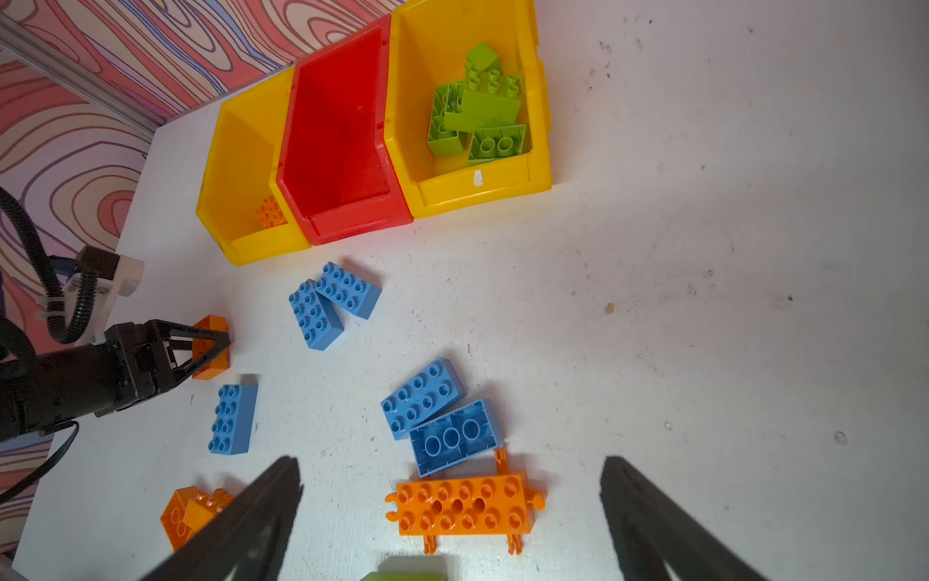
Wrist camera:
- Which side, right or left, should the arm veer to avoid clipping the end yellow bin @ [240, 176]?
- right
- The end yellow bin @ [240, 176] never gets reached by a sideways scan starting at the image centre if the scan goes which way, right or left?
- right
